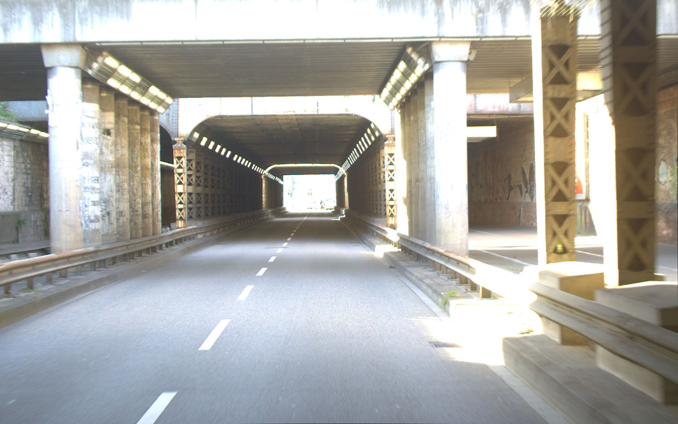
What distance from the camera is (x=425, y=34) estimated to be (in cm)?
2389

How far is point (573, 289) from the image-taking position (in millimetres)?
11169

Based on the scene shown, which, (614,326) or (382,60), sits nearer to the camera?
(614,326)

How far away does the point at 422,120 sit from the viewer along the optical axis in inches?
1276

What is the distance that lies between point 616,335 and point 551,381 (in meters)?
0.70

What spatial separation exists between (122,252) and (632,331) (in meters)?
19.3

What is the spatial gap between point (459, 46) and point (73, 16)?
7667 mm

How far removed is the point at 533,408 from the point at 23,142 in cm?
3725

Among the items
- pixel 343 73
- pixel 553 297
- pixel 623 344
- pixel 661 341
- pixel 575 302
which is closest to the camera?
pixel 661 341

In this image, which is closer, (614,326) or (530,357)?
(614,326)

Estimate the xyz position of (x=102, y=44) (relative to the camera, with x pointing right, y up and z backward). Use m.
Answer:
(-4.63, 3.20, -23.95)

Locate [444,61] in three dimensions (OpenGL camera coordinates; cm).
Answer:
(219, 296, -2469)

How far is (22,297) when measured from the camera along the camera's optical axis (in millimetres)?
17774

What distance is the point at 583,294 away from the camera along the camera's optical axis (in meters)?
11.2

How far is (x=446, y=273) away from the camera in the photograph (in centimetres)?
2316

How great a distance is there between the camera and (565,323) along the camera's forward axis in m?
10.9

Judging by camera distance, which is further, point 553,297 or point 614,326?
point 553,297

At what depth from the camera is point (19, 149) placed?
43.6 metres

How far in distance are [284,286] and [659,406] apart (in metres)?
14.2

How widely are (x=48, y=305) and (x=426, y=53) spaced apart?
33.2ft

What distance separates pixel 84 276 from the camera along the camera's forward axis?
2217 centimetres

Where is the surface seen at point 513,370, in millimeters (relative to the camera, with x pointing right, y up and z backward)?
(1688, -1547, -11554)

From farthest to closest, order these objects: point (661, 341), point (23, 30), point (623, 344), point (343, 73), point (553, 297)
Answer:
1. point (343, 73)
2. point (23, 30)
3. point (553, 297)
4. point (623, 344)
5. point (661, 341)
